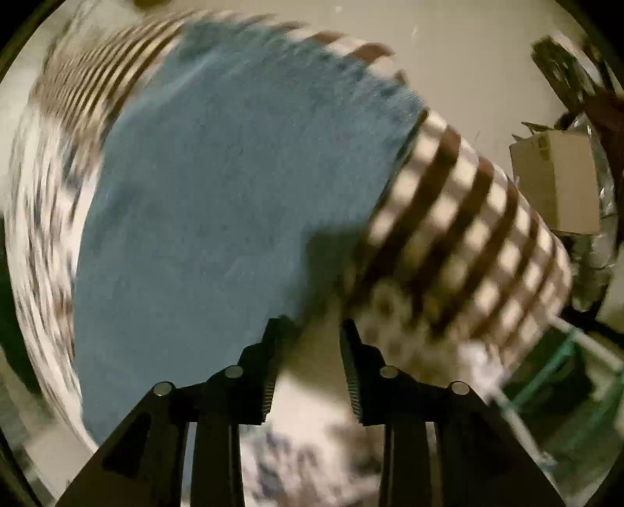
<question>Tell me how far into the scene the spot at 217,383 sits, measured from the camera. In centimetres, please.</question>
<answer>It's 6.9 centimetres away.</answer>
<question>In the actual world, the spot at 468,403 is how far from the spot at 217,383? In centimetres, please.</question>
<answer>roughly 8.1 centimetres</answer>
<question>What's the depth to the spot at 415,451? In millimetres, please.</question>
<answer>Close to 39 millimetres.</answer>
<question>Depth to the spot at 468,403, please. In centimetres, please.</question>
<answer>Roughly 5.2 centimetres.</answer>
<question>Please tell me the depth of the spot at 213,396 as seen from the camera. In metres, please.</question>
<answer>0.062 metres, roughly.</answer>
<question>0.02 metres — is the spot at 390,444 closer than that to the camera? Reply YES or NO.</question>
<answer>NO</answer>
